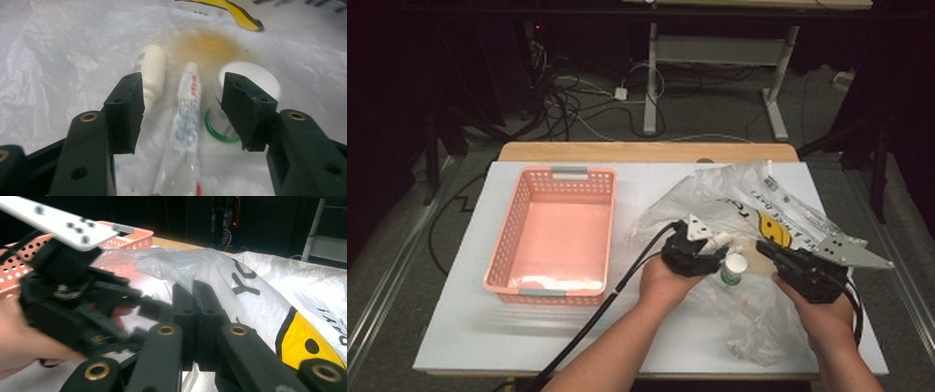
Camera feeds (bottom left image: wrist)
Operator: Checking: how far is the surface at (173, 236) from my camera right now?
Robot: The camera is 160.5 cm from the surface at (173, 236).
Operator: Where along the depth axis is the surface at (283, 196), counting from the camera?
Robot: Roughly 91.8 cm from the viewpoint.
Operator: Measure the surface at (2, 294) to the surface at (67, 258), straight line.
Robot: Estimated: 17.1 cm.
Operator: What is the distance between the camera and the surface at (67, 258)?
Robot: Approximately 15.1 cm.
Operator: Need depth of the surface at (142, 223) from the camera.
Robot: 153.0 cm, roughly.
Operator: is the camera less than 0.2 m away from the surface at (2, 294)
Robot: No.
